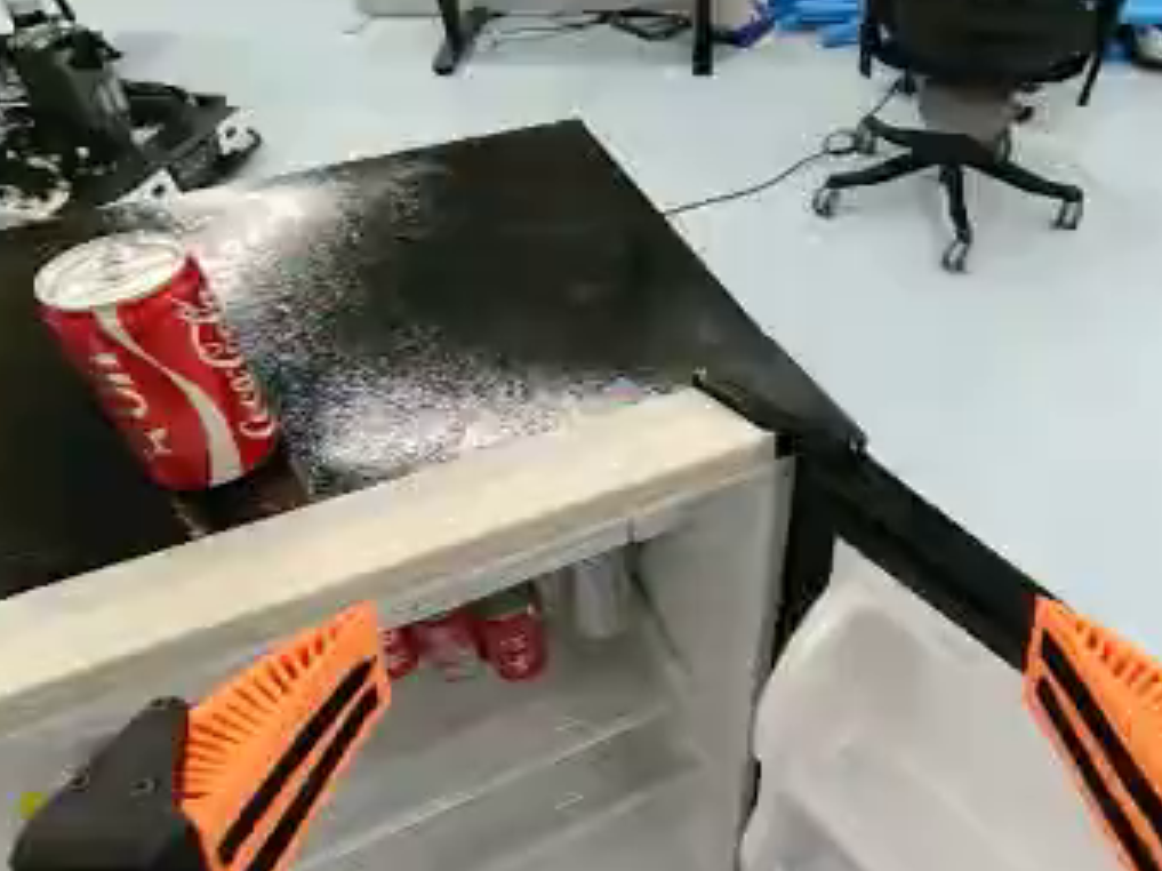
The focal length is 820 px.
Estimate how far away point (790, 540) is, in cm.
45.0
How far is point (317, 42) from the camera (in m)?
2.925
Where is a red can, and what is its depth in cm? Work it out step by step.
Location: (128, 306)
Opposite edges: (95, 241), (220, 485)
Size in the image = √((220 - 95)² + (485 - 241)²) = 274 px
Physical size ≈ 11.3 cm
Depth = focal length · physical size / size in the image = 820 · 11.3 / 274 = 33.8 cm
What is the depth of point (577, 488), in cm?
37.5
